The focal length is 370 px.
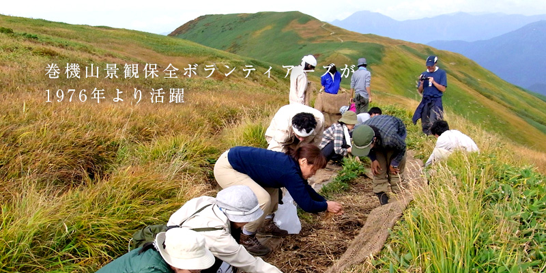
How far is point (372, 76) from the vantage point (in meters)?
44.3

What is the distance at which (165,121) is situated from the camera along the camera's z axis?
248 inches

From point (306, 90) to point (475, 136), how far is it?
11.5 ft

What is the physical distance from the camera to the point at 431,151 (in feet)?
22.5

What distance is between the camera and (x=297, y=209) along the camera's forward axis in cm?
466

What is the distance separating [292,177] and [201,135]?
3.02 metres

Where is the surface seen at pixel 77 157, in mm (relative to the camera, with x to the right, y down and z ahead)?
(-2274, 242, 4344)

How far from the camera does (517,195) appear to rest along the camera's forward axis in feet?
10.3

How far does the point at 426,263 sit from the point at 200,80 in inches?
619

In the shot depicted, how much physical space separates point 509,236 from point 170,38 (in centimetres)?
4729

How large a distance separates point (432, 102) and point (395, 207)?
5.17m

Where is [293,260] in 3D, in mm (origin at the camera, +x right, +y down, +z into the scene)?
(196, 1205, 3635)

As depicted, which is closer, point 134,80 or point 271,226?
point 271,226

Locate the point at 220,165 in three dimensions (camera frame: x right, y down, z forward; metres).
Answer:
(-0.52, 0.29, 3.75)

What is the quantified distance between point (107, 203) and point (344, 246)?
2.32m

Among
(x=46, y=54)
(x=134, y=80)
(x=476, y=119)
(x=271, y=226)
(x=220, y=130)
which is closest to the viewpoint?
(x=271, y=226)

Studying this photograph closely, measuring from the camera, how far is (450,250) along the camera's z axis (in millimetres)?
2381

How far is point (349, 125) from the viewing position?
543cm

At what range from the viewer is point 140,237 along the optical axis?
2.64 meters

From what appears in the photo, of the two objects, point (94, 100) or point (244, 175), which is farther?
point (94, 100)

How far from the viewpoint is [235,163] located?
362 centimetres

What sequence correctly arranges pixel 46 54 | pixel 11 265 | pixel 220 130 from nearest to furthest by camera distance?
pixel 11 265
pixel 220 130
pixel 46 54

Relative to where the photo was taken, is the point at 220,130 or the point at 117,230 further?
the point at 220,130
